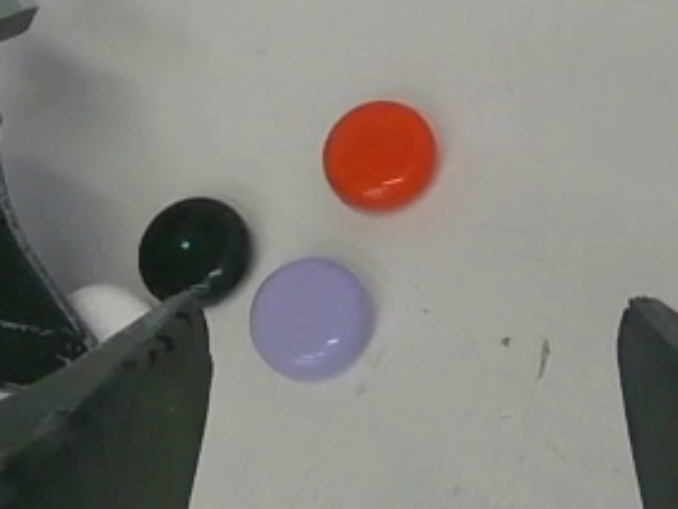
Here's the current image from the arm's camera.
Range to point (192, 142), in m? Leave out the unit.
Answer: 0.460
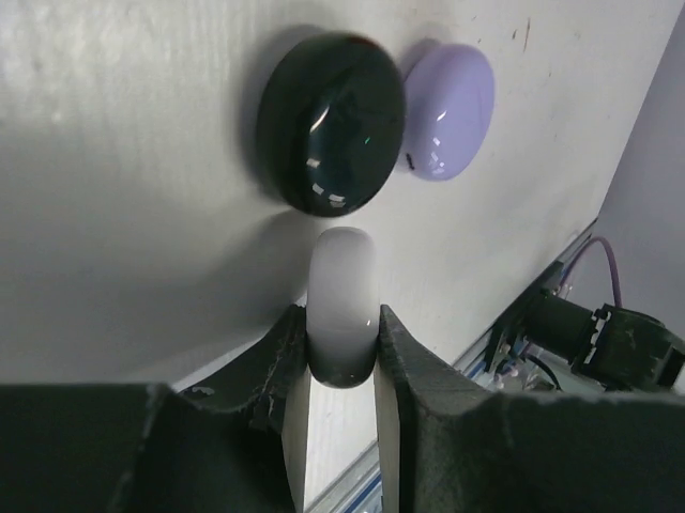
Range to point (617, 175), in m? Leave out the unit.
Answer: 0.661
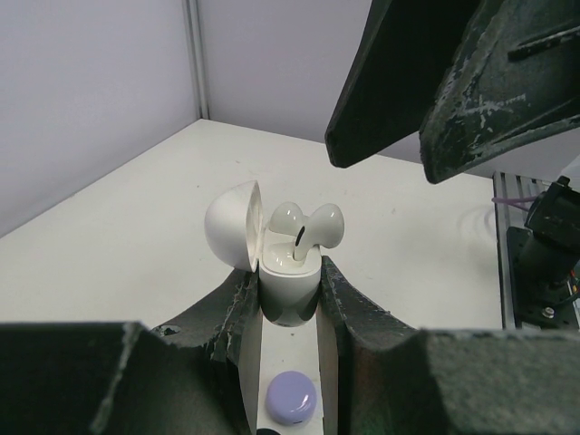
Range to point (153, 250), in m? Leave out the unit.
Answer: 0.520
